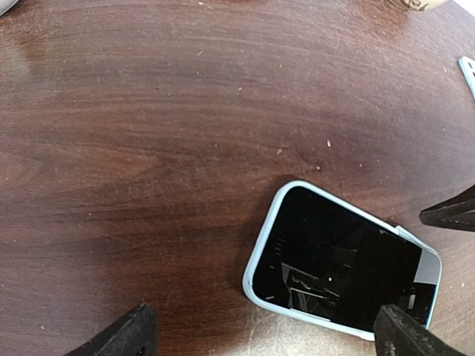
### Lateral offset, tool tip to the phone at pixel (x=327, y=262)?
3.5 centimetres right

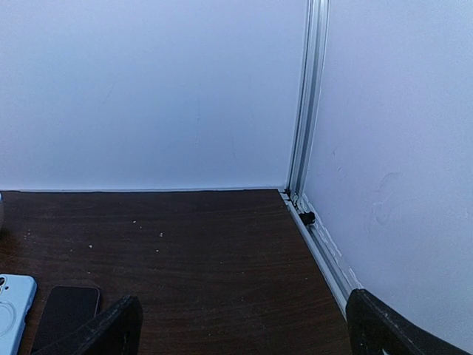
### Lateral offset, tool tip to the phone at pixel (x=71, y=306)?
19.7 centimetres left

